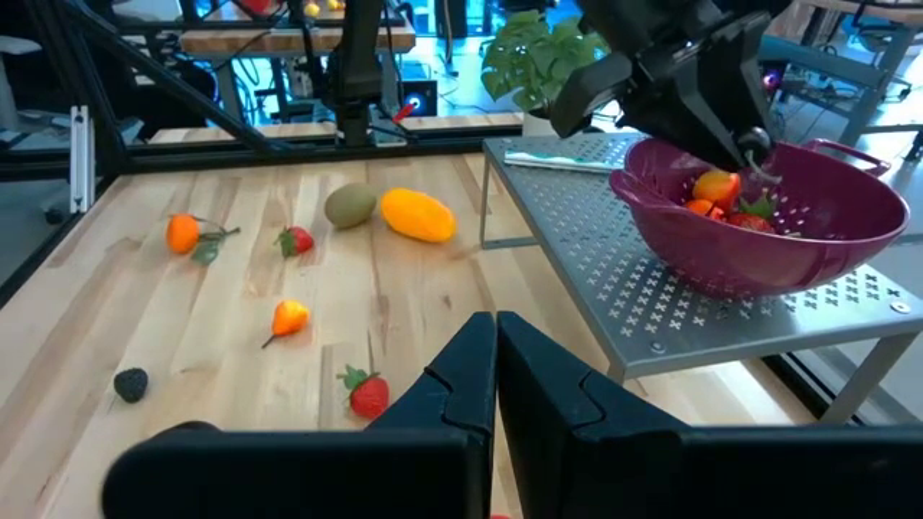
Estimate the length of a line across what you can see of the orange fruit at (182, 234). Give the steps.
True size ≈ 4.6 cm
Edges: (182, 214), (182, 253)
Apparent size = 253 - 214 = 39 px
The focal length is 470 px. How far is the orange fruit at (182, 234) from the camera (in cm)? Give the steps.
Distance = focal length * true size / apparent size = 470 * 4.6 / 39 = 55.4 cm
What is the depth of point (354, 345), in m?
0.442
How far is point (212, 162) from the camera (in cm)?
73.4
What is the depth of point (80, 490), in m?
0.324
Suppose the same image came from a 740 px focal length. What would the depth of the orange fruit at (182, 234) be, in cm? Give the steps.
Distance = focal length * true size / apparent size = 740 * 4.6 / 39 = 87.3 cm
